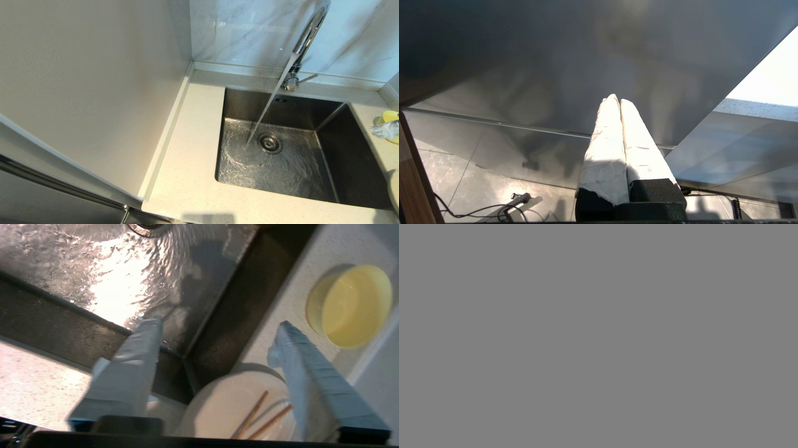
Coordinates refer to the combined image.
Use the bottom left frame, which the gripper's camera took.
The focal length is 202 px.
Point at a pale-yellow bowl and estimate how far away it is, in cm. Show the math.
Location: (352, 304)
Edge pixels: (319, 279), (383, 325)
Span in the image = √((383 - 319)² + (325 - 279)²) = 79 px
Actual span ≈ 12.1 cm
Depth = focal length × actual span / span in the image = 202 × 12.1 / 79 = 30.9 cm
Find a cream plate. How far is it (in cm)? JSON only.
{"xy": [224, 408], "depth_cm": 33.6}
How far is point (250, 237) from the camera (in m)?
0.50
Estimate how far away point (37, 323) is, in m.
0.33
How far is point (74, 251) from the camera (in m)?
0.43
